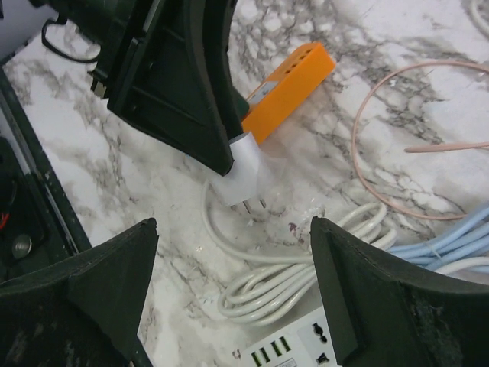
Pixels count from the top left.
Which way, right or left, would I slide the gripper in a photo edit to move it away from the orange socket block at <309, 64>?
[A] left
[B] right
A

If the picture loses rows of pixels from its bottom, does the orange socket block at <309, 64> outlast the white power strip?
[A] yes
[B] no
A

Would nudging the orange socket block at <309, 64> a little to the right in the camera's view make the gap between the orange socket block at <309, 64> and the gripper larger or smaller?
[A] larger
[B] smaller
A

